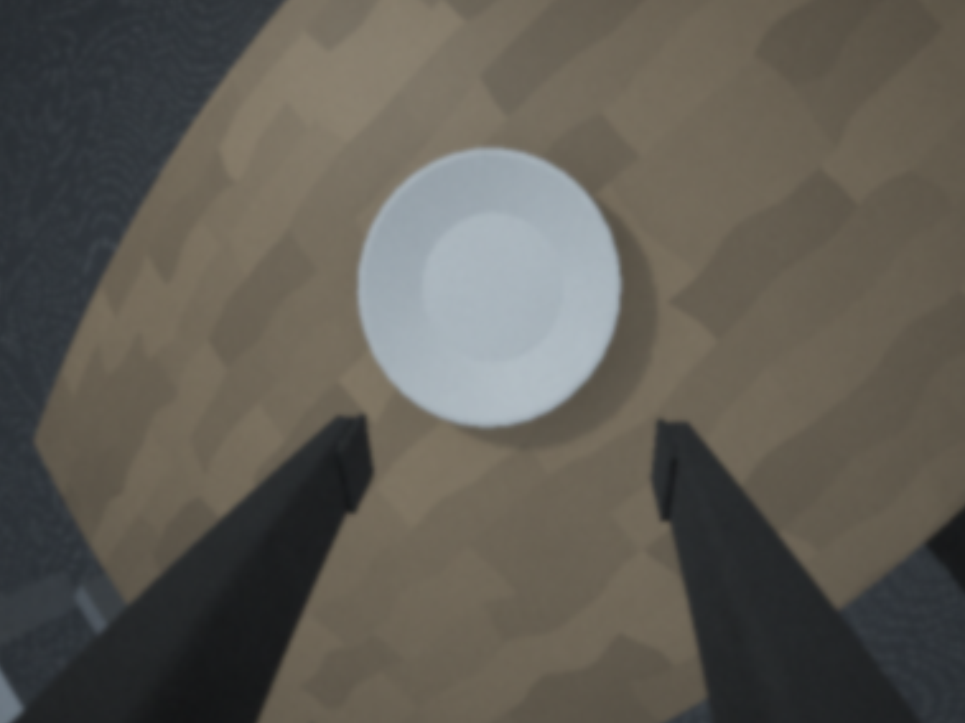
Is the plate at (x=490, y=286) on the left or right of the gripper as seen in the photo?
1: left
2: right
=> 1: left
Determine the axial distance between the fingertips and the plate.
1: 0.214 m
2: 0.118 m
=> 1: 0.214 m
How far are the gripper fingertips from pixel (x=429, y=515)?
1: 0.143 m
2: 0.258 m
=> 2: 0.258 m
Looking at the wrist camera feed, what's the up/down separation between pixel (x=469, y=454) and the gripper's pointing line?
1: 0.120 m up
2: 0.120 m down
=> 2: 0.120 m down
